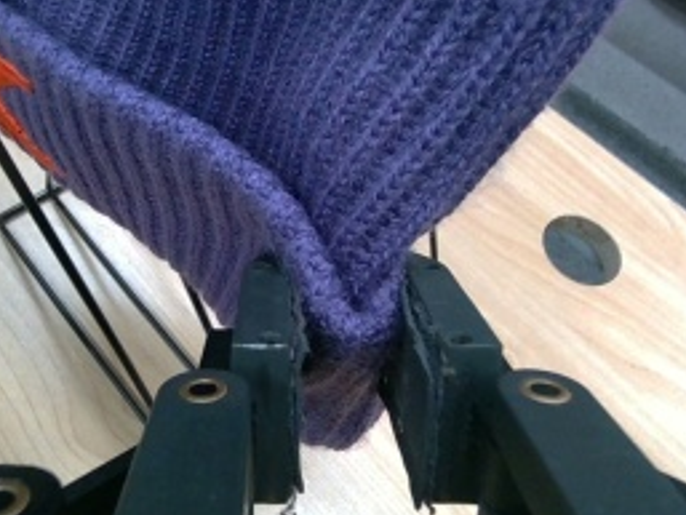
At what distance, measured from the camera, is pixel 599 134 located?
1.25 m

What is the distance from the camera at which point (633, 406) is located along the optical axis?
31.9 cm

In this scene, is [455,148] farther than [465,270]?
No

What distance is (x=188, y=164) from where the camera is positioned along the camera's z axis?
0.276 feet

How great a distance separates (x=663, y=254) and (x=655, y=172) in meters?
0.96

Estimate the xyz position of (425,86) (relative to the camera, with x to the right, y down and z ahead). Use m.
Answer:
(0.010, -0.021, 0.071)

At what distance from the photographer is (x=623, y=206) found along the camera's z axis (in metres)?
0.39

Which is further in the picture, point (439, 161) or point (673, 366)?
point (673, 366)

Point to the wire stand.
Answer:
(60, 273)

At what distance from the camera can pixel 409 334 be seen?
0.257 feet

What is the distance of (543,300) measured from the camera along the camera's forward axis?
34.1cm

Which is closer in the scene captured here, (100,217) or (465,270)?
(100,217)

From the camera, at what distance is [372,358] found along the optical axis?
0.274 ft

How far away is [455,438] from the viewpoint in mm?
69

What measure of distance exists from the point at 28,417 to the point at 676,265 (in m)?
0.37

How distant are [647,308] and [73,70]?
13.72 inches

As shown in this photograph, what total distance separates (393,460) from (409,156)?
235 millimetres

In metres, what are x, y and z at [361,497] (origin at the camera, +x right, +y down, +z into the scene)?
(0.008, 0.111, 0.269)
